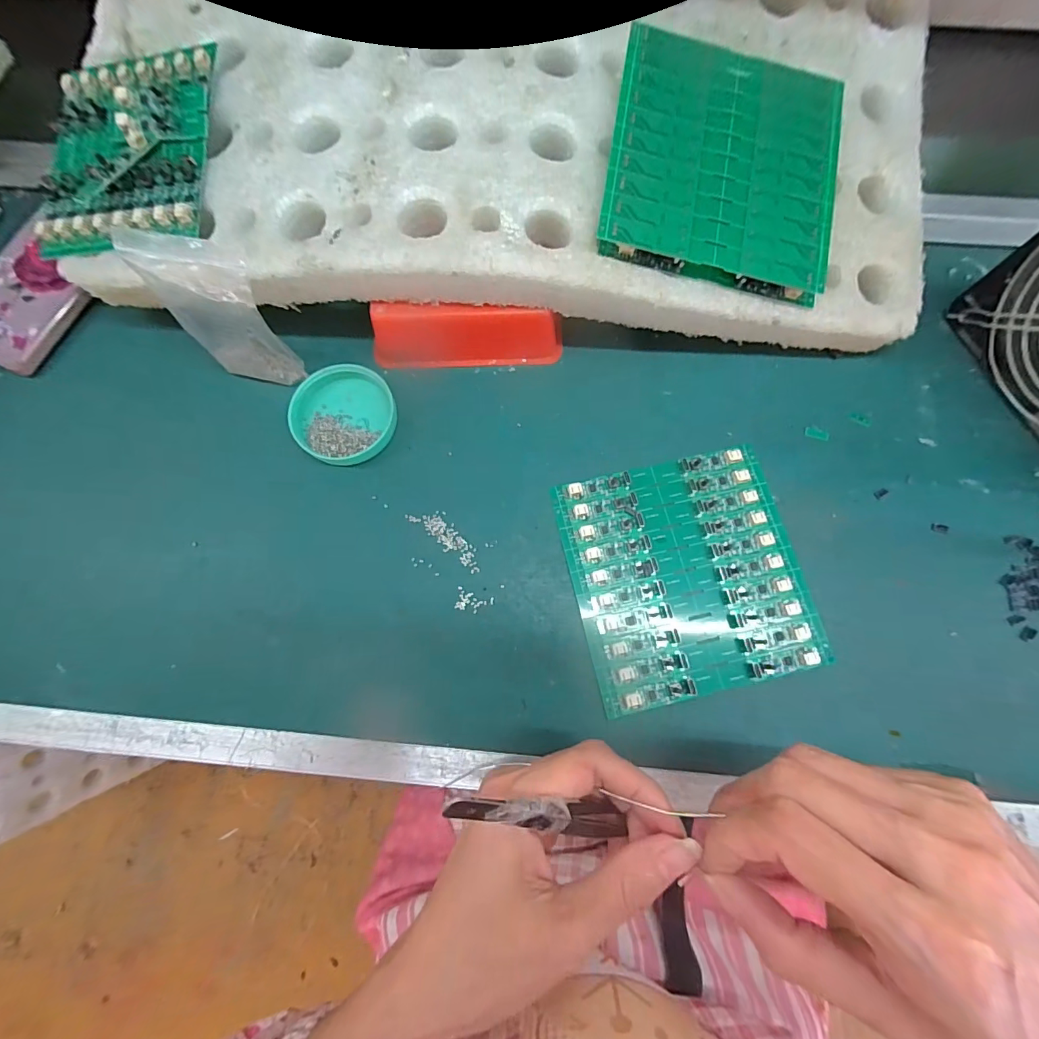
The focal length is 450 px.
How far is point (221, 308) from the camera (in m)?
0.254
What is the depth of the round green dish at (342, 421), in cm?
29.4
